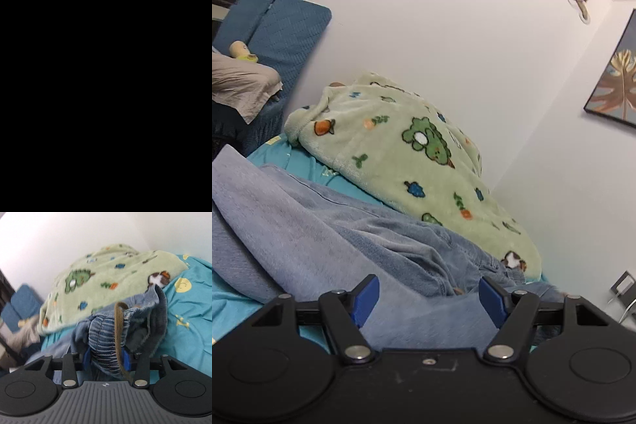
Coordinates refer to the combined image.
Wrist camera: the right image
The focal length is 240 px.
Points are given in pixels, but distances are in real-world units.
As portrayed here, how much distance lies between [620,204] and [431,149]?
68.3cm

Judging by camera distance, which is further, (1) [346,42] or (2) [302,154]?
(1) [346,42]

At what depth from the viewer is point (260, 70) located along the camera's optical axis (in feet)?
1.854

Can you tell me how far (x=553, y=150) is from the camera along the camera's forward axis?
104.9 centimetres

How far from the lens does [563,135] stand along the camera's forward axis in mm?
1008

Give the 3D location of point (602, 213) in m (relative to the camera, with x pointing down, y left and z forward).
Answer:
(0.000, -0.646, 0.704)

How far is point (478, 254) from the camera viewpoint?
1.761ft

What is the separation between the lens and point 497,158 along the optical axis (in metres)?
1.281

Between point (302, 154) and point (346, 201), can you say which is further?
point (302, 154)

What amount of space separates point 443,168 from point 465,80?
25.80 inches

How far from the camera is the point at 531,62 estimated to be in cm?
102.4

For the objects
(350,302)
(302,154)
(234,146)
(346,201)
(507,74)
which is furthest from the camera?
(507,74)

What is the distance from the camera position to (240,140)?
0.640 metres

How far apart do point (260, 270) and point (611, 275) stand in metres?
0.879

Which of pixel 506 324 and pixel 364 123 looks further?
pixel 364 123

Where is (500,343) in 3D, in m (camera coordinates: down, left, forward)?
(0.038, -0.022, 0.061)

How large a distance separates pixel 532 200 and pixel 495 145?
1.219ft

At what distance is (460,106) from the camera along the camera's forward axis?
3.665ft

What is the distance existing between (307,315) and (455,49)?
122.3cm

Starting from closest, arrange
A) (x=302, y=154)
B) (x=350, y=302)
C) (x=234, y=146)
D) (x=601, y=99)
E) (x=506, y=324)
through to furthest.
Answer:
(x=506, y=324) → (x=350, y=302) → (x=302, y=154) → (x=234, y=146) → (x=601, y=99)

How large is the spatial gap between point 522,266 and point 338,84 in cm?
103.3

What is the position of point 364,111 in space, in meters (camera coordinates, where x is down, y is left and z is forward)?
(-0.280, 0.167, 0.624)

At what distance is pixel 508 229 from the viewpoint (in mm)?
744
